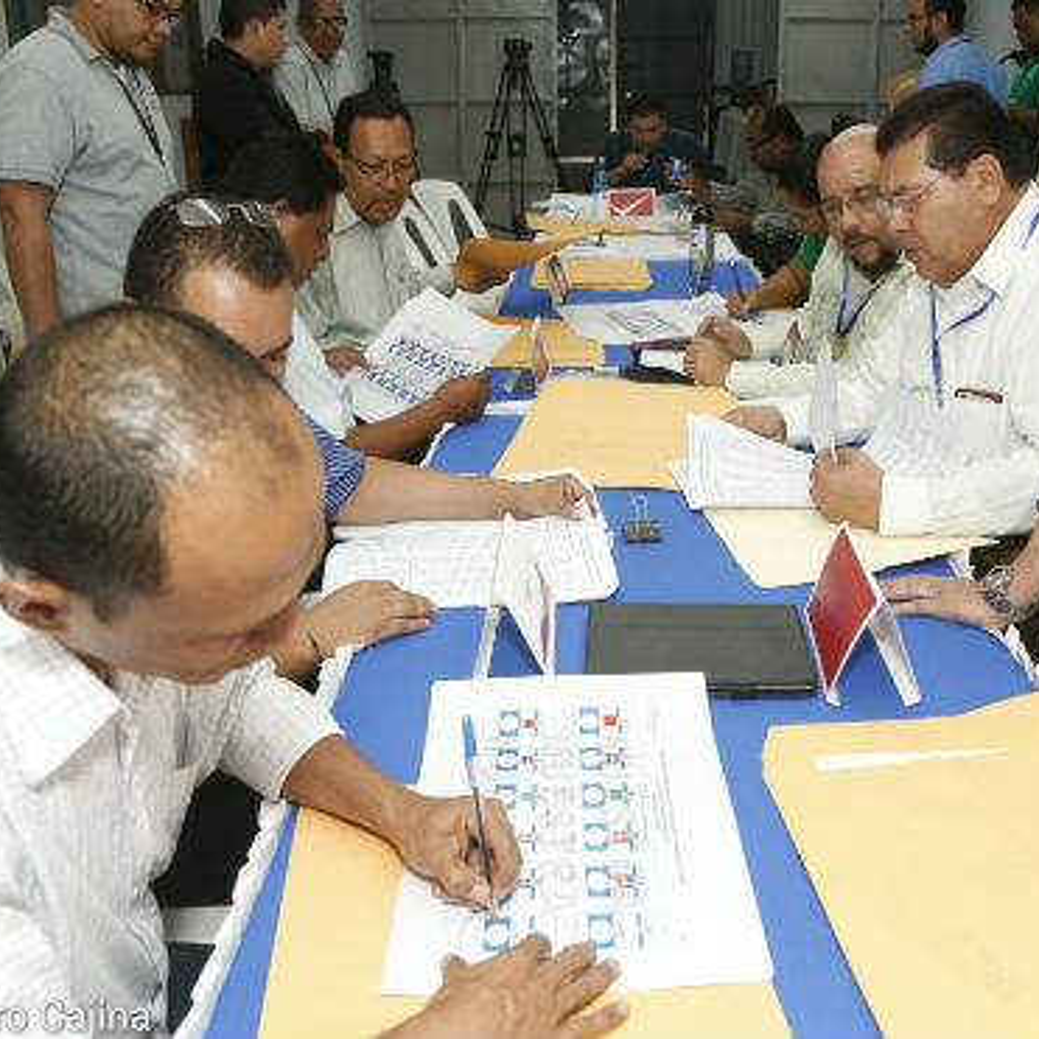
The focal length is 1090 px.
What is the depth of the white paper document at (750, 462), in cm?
179.5
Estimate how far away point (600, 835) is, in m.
0.96
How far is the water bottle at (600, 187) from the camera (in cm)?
515.6
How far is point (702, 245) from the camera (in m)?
3.41
